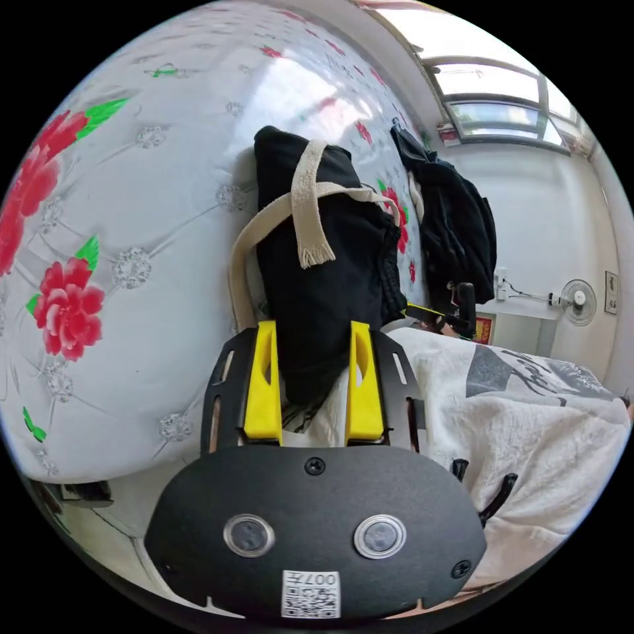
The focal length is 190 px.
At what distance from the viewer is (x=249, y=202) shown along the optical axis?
0.445 ft

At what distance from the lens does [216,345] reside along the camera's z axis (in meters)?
0.13

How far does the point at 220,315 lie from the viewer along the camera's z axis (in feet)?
0.43

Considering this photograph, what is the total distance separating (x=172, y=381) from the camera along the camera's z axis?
0.10 m

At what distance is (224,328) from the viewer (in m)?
0.14
